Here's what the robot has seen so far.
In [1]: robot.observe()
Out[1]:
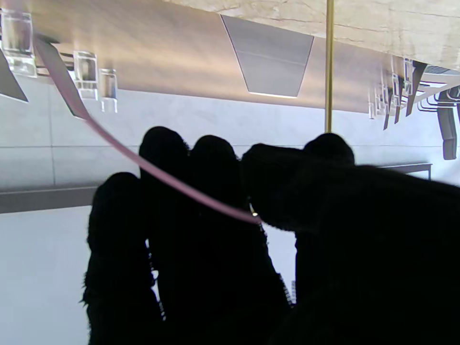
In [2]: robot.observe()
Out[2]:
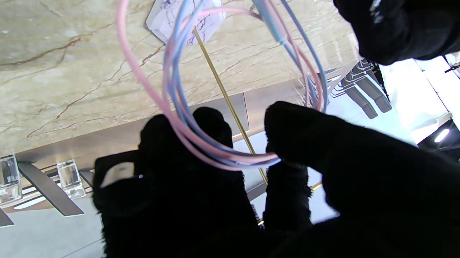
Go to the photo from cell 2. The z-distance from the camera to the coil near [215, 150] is 3.5 inches.
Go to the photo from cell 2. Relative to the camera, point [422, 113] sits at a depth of 147.1 inches.
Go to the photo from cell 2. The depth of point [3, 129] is 11.4 inches.
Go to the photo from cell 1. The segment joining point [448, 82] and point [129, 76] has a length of 40.4 inches.
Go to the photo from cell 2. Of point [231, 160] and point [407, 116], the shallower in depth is point [231, 160].
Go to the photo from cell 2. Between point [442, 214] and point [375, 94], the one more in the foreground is point [442, 214].
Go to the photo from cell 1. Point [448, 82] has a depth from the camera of 33.2 inches.
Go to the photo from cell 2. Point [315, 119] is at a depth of 2.8 inches.
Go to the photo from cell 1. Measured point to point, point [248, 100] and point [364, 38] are 10.5 inches apart.
